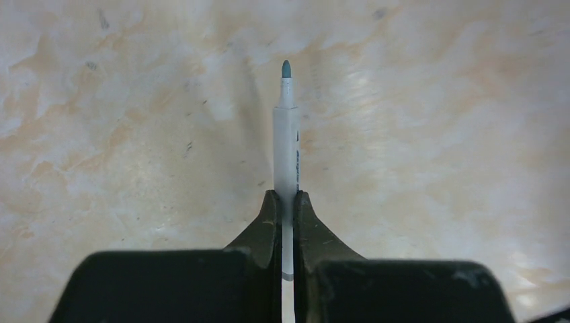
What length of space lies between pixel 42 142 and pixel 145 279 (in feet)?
0.61

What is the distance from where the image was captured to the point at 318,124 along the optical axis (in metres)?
0.18

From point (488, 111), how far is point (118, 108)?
0.759 ft

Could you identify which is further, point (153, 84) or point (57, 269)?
point (57, 269)

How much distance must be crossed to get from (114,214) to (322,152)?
13.8cm

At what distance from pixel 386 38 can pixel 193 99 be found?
120mm

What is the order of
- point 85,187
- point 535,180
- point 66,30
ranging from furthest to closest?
1. point 535,180
2. point 85,187
3. point 66,30

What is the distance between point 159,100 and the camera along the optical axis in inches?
6.62

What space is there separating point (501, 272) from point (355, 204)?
0.14m

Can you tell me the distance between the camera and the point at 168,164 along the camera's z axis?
0.583 feet

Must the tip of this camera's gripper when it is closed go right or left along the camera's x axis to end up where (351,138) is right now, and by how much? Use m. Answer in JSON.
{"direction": "right", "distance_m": 0.039}

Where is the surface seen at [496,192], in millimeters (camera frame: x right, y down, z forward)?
(148, 22, 205)

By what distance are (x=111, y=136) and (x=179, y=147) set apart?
3.9 centimetres

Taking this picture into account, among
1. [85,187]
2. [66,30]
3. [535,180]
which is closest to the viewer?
[66,30]

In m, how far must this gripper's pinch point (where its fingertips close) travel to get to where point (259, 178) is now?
0.04

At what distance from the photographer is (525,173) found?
0.20 meters

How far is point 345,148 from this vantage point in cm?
18.6

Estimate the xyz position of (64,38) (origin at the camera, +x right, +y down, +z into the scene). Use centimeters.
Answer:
(-12.2, -6.7, 15.6)

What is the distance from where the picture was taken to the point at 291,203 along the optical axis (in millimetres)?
124

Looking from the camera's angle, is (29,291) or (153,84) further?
(29,291)

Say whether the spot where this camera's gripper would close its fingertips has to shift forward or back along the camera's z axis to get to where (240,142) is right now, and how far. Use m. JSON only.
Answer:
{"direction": "forward", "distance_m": 0.030}

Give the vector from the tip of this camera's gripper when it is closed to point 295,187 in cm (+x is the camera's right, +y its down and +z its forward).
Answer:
(0.3, -0.7, -0.9)

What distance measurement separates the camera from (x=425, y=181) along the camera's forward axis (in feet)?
0.65

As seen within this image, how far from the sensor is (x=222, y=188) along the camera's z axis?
18.5cm

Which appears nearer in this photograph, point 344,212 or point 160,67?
point 160,67

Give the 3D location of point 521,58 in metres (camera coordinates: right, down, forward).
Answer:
(0.148, -0.066, 0.183)

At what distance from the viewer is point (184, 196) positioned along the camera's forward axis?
0.18 metres
